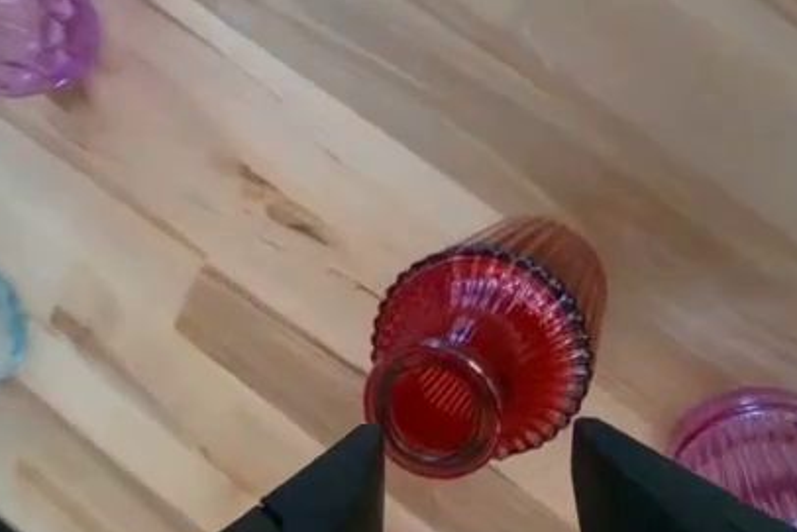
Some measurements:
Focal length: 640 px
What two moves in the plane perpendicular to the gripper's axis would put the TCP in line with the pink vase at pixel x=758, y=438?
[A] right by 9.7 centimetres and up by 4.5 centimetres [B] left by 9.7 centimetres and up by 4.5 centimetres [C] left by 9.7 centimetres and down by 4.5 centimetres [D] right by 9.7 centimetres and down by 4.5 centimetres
D
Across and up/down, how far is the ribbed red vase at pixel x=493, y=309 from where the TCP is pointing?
Right by 0.4 centimetres and up by 1.6 centimetres.
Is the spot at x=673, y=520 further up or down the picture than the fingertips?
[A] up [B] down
B
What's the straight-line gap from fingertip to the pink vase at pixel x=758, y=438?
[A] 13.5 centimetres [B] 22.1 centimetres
A
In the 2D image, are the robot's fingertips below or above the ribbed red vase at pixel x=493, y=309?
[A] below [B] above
A
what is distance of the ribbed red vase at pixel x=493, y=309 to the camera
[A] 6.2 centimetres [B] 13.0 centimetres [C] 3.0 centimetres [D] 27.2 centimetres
B
